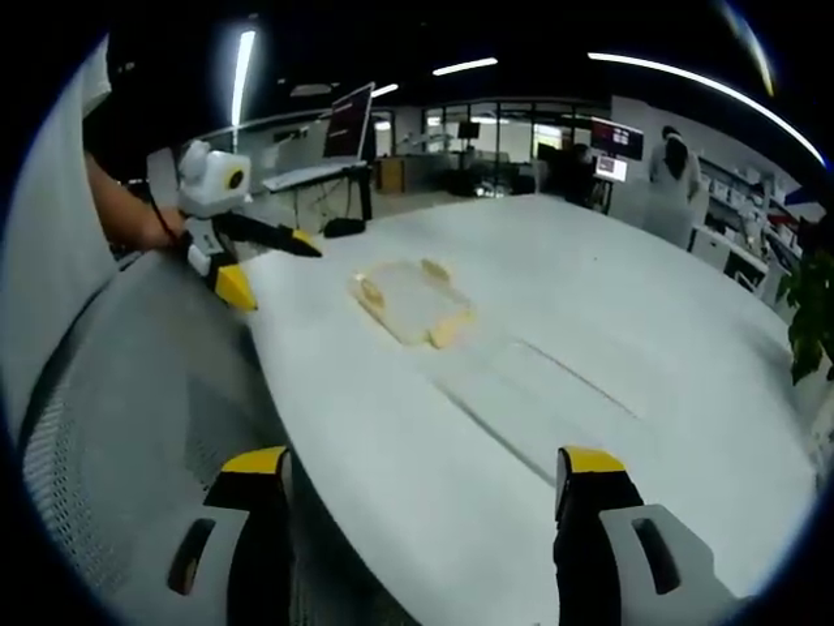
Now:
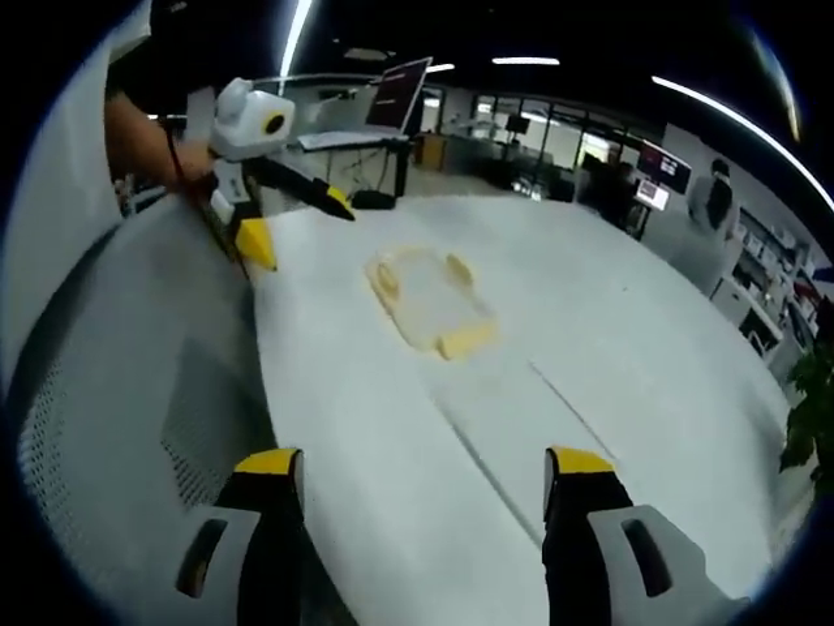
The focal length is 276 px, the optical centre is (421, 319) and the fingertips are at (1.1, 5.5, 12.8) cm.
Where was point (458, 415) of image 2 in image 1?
[457, 392]
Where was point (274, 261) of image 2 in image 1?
[254, 301]
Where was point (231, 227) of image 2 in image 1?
[209, 278]
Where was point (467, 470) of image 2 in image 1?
[476, 438]
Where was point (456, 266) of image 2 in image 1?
[431, 268]
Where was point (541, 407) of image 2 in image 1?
[538, 374]
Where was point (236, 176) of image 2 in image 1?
[208, 231]
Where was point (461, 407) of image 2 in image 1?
[459, 386]
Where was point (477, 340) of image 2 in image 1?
[463, 327]
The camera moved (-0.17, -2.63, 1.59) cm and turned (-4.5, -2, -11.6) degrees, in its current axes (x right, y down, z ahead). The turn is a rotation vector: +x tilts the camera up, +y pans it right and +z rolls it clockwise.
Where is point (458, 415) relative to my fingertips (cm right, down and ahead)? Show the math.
Same point in image 1: (457, 392)
Lens distortion: small
Without the rotation = (457, 392) rotated by (4.5, 2, 11.6) degrees = (453, 376)
Shift in y = 376 − 415 = -39 px
Pixels from centre = 376 − 319 = 57 px
Depth = (focal length × move down − pixels from centre × move ahead) / shift = (276 × (-2.63) − 57 × 1.59) / (-39) = (-725.88 − 90.63) / (-39) = -816.51 / (-39) = 20.9 cm
Right of the camera ≈ 2.9 cm
Down from the camera ≈ 7.6 cm
Offset = (right, down, depth) − fingertips = (2.9, 7.6, 20.9) − (1.1, 5.5, 12.8) = (1.8, 2.1, 8.1) cm
Would the fingertips close on that exact spot? no
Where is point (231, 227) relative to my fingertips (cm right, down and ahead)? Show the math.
Same point in image 1: (209, 278)
Lens distortion: too large to triangulate
Depth ≈ 18.4 cm
Right of the camera ≈ -16.1 cm
Down from the camera ≈ -7.8 cm
Offset = (right, down, depth) − fingertips = (-16.1, -7.8, 18.4) − (1.1, 5.5, 12.8) = (-17.2, -13.3, 5.6) cm
Would the fingertips close on that exact spot? no
